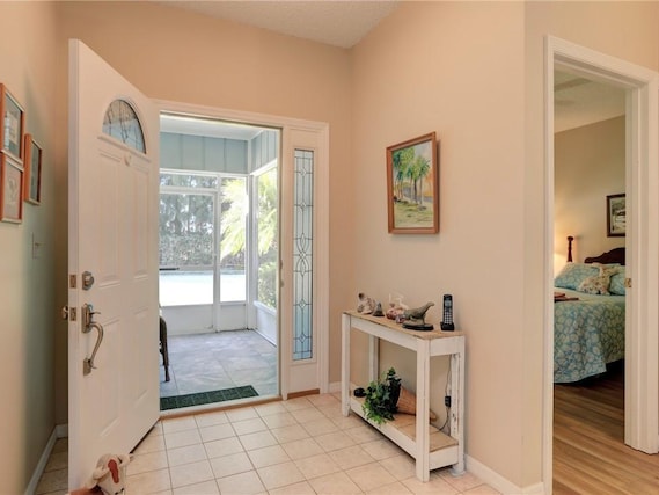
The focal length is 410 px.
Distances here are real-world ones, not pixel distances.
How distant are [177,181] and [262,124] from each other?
2916 mm

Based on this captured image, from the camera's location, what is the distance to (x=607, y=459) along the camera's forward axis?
242 cm

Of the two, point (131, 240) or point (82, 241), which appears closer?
point (82, 241)

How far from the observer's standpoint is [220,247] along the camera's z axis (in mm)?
5887

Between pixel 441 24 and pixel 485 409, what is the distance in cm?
225

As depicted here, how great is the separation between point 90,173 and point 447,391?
7.53ft

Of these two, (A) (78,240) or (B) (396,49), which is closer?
(A) (78,240)

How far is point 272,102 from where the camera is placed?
10.7 ft

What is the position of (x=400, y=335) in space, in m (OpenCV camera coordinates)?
(0.42, 0.52, 2.44)

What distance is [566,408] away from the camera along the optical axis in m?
3.18

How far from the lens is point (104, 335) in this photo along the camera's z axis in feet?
7.07

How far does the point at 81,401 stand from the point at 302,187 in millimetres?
2136

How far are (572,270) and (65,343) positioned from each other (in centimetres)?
516

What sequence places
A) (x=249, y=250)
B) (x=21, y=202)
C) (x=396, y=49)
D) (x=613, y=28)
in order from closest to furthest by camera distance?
(x=21, y=202)
(x=613, y=28)
(x=396, y=49)
(x=249, y=250)

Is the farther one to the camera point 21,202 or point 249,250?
point 249,250

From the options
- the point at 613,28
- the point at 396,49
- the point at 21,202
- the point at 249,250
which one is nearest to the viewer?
the point at 21,202

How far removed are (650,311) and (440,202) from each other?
139cm

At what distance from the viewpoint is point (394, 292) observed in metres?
2.98

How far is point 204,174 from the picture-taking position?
5.74 metres

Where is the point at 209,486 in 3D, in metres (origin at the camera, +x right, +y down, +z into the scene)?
(-0.63, 1.24, 2.13)

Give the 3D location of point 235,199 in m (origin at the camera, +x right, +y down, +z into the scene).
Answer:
(-1.37, -0.69, 6.00)

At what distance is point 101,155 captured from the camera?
2.14 metres

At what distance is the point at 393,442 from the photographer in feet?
8.39
